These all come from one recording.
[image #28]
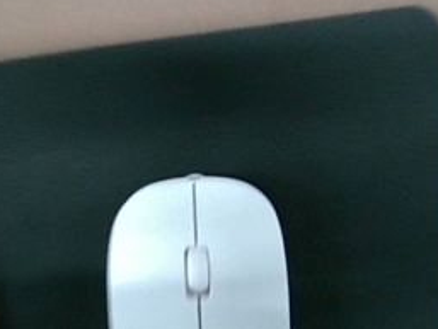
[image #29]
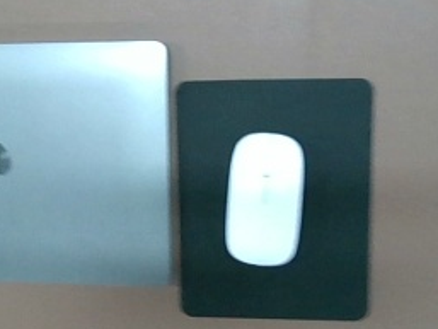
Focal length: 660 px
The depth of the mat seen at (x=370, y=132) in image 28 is 8.6 inches.
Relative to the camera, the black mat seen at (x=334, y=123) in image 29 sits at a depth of 21.5 inches.
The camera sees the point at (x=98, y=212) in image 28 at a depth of 8.8 inches.
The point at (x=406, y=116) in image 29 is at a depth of 21.3 inches.
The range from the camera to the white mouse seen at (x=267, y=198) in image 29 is 22.0 inches.
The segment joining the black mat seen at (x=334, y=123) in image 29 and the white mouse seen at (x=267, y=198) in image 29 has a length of 3.3 inches.
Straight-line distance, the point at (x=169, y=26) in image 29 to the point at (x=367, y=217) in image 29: 9.0 inches.
